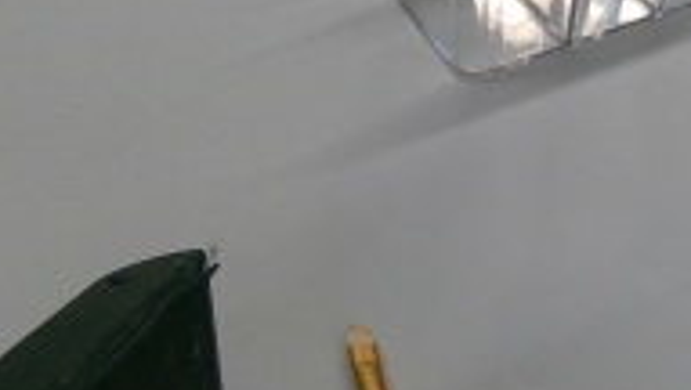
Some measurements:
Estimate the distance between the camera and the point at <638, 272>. ~21.5 cm
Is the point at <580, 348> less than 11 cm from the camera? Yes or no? No
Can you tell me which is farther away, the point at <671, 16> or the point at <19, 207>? The point at <671, 16>
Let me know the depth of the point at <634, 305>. ~20.8 cm
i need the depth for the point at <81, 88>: ~28.6 cm
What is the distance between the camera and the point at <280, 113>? ~27.0 cm
